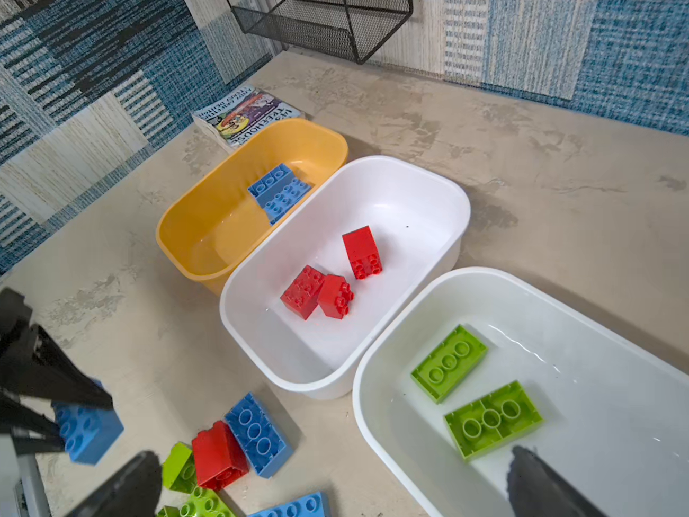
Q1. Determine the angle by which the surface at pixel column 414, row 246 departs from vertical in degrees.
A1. 88°

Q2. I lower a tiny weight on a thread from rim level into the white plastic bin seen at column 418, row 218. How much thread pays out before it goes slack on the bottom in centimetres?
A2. 6 cm

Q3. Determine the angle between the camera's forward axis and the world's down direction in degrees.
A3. 40°

